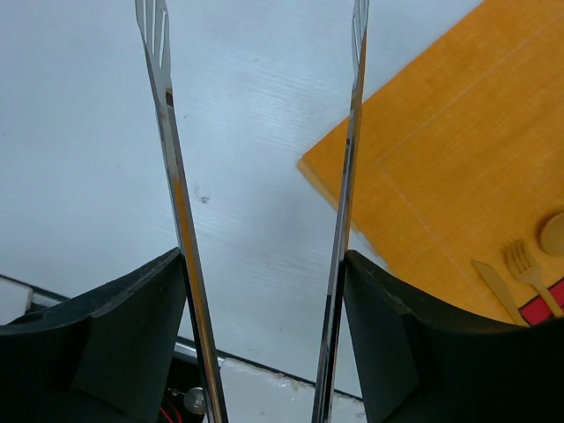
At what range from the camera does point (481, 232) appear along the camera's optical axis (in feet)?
0.99

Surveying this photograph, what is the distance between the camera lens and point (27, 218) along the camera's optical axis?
12.83 inches

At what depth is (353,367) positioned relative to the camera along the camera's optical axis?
0.33 m

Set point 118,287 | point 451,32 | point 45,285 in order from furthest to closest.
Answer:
point 45,285, point 451,32, point 118,287

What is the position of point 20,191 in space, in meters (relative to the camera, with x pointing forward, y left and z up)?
(0.322, 0.244, 0.024)

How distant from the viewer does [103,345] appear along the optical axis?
0.256ft

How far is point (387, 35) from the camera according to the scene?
28.6cm

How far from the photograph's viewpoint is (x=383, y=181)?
30.2 centimetres

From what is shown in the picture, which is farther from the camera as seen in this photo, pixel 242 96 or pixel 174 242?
pixel 174 242

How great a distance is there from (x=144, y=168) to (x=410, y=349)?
0.29 meters

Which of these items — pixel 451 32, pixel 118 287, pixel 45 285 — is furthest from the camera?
pixel 45 285

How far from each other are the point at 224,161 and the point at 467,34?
0.23m

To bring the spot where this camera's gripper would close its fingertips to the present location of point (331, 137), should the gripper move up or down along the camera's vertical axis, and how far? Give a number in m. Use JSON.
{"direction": "up", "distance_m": 0.085}

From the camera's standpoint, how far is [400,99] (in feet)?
0.95

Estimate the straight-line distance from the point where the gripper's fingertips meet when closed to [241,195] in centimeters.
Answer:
16.9

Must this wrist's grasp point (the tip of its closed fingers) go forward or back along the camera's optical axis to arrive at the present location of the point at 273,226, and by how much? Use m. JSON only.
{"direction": "forward", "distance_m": 0.166}

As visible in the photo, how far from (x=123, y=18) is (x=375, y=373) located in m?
0.33

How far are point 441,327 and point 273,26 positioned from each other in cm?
29.0

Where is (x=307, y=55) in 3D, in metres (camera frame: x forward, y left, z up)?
(0.291, -0.025, 0.137)

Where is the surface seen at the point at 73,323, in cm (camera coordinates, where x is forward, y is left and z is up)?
(6.9, 4.1, -2.2)

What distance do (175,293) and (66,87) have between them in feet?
0.89

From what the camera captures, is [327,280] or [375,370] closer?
[375,370]

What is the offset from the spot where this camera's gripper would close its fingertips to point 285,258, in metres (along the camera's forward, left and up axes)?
(0.170, -0.011, -0.022)

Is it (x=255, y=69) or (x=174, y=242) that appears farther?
(x=174, y=242)

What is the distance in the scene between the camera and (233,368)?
1.110 ft

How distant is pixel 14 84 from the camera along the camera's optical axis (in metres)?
0.31

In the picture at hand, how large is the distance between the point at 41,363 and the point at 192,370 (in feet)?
1.05
